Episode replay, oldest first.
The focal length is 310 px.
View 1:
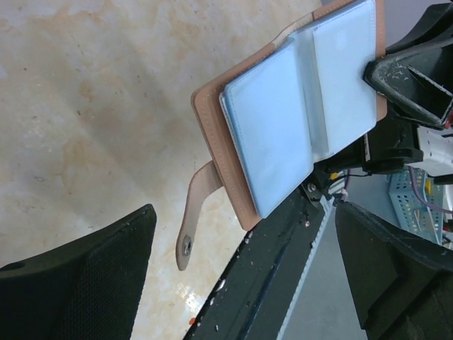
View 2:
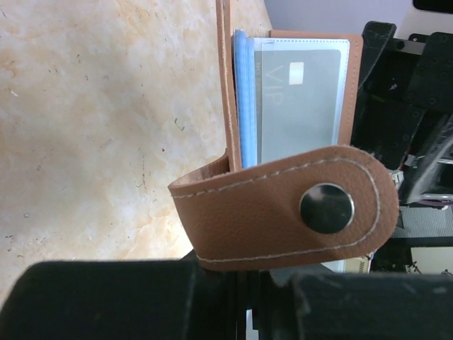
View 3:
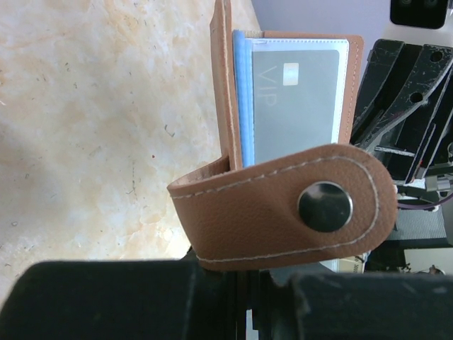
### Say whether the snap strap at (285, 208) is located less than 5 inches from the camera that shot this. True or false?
true

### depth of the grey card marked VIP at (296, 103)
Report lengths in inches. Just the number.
6.2

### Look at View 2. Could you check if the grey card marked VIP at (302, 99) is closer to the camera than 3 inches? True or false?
false

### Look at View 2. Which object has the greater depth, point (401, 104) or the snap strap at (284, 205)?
point (401, 104)

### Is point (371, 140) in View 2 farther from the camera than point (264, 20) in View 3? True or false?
false

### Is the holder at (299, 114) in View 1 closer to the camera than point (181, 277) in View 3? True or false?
false

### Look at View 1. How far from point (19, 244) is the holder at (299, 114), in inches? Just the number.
7.4

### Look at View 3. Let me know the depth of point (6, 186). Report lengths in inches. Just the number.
7.3

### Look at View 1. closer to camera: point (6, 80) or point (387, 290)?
point (387, 290)

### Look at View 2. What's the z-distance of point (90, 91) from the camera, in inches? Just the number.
9.1

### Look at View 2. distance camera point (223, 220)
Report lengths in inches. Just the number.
2.5

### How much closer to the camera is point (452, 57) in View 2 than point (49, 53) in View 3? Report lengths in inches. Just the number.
1.6

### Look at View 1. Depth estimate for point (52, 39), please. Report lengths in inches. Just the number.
8.7

